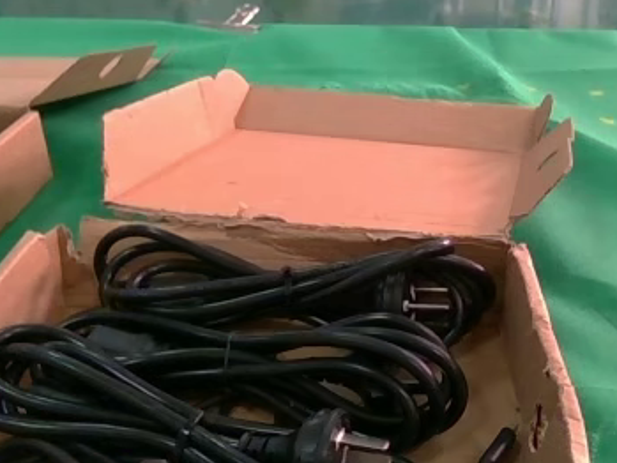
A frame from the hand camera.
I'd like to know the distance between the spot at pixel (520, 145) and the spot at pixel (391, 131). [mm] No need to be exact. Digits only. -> 97
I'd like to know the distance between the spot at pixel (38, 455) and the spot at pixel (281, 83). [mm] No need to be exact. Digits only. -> 387
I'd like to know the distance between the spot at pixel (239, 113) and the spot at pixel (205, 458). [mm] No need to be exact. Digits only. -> 341
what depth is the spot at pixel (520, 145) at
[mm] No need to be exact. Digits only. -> 480
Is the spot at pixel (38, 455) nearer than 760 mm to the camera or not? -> Yes
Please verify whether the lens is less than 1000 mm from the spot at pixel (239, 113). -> Yes
